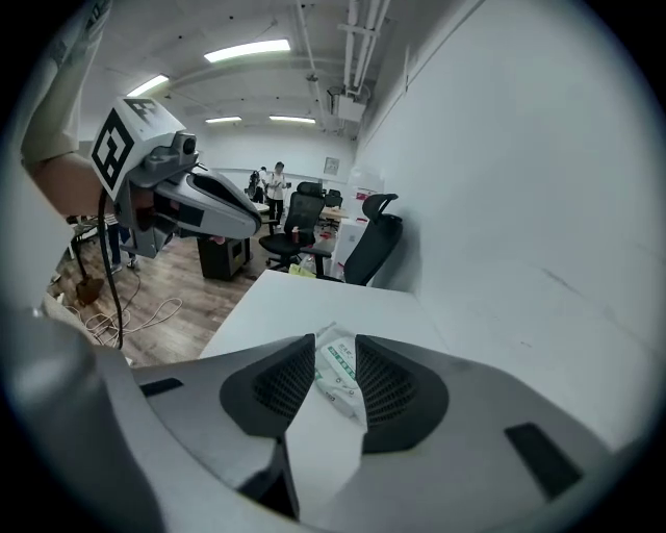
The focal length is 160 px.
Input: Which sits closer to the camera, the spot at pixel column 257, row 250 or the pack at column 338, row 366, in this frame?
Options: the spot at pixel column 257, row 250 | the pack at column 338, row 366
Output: the pack at column 338, row 366
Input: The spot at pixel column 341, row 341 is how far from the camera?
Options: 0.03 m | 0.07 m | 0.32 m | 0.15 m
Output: 0.32 m
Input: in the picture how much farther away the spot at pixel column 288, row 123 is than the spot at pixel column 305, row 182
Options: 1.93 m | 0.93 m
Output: 1.93 m
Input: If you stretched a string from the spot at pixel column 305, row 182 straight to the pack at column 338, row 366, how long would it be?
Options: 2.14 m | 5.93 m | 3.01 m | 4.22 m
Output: 2.14 m
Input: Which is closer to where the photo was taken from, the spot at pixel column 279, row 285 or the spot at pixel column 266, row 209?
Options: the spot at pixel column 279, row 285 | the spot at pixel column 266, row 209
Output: the spot at pixel column 279, row 285
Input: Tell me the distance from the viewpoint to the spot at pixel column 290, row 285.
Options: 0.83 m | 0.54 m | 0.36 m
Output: 0.54 m
